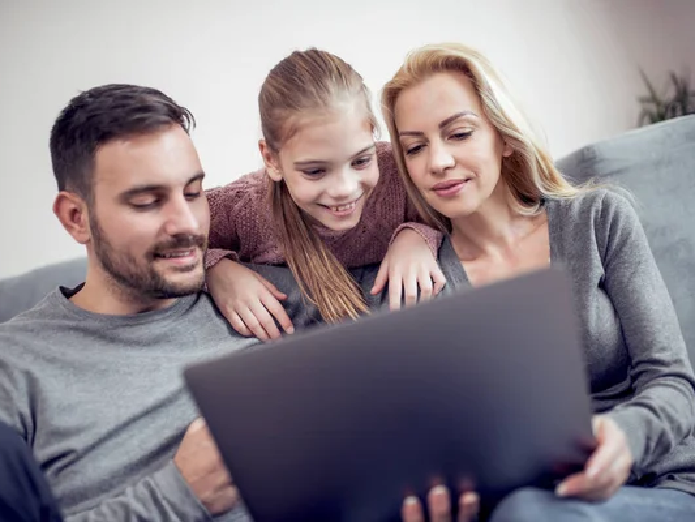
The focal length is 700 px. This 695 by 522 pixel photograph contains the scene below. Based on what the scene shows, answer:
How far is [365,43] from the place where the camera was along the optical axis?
80.6 inches

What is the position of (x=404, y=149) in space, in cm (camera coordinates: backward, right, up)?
(-120, 10, 19)

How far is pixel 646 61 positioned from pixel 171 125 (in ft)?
6.51

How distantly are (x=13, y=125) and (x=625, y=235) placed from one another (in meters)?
1.42

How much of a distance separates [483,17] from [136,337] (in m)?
1.61

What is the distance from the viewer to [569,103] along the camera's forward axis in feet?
7.74

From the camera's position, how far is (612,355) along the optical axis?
3.55 ft

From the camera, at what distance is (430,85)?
115cm

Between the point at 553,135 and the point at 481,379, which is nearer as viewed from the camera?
the point at 481,379

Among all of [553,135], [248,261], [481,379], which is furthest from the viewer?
[553,135]

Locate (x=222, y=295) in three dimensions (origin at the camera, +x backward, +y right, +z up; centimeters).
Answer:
(-118, -21, -6)

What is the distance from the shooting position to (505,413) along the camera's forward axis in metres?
0.66

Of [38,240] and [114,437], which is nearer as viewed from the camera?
[114,437]

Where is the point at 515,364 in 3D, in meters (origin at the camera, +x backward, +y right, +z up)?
(-0.64, 0.15, -0.09)

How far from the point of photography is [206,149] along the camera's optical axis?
1.89 meters

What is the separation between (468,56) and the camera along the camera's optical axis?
3.78 ft

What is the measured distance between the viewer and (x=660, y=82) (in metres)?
2.48

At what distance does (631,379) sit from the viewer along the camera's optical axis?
105 cm

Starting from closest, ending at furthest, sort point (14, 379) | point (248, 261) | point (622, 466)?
point (622, 466) < point (14, 379) < point (248, 261)

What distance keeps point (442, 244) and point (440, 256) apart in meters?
0.03

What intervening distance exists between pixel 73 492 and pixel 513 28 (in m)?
1.90

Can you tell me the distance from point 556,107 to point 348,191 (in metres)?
1.46

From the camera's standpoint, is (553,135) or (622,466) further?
(553,135)
